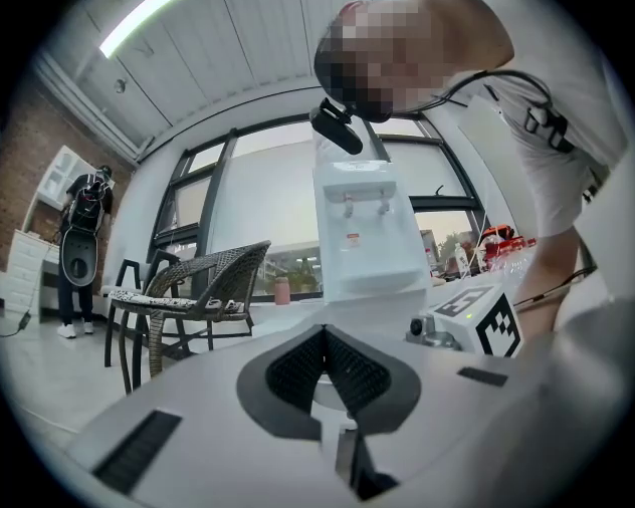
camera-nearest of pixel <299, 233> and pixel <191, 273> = Pixel <191, 273>.
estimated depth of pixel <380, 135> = 1274 millimeters.
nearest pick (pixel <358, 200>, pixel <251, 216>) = Pixel <358, 200>.
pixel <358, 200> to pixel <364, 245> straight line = 156 millimeters.
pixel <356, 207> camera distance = 462 millimeters.
